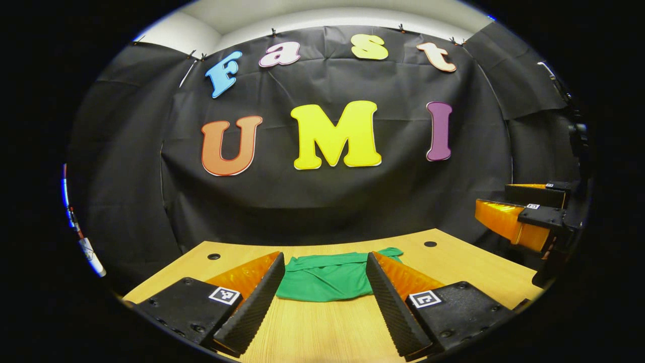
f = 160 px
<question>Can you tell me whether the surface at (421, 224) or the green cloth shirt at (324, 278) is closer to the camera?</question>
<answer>The green cloth shirt at (324, 278) sits closer.</answer>
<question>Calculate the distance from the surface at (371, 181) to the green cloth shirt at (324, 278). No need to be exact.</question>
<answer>approx 17 inches</answer>
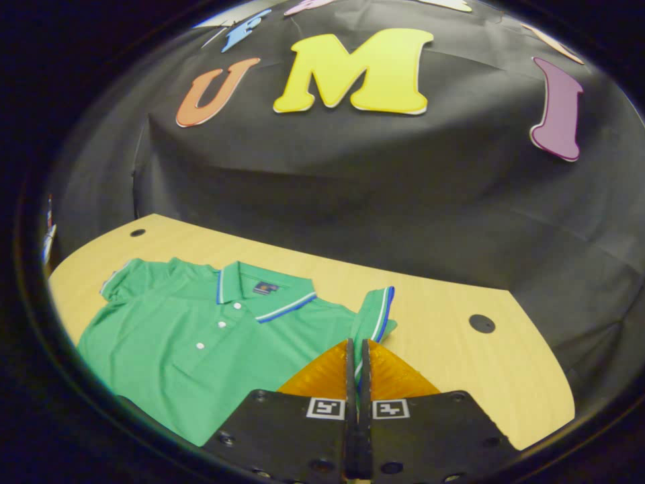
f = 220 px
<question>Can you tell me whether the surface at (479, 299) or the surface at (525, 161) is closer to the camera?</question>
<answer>The surface at (525, 161) sits closer.</answer>
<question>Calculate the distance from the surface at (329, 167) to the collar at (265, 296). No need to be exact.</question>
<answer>approx 12 inches</answer>
